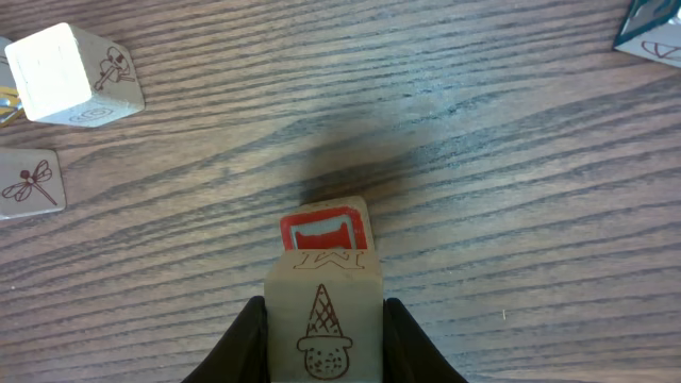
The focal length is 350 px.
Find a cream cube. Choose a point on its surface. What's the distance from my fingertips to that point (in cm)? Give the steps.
Where the fingertips would meet: at (336, 316), depth ≈ 9.5 cm
Cream cube: at (75, 73), depth ≈ 12.9 cm
Forward = object depth - fingertip depth = 12.9 - 9.5 = 3.4 cm
Right of the fingertips ≈ -9.8 cm
Down from the fingertips ≈ -7.9 cm
Total distance = √(forward² + right² + down²) = √(3.4² + (-9.8)² + (-7.9)²) = 13.0 cm
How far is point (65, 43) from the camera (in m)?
0.128
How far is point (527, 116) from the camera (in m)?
0.137
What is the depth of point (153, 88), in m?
0.158
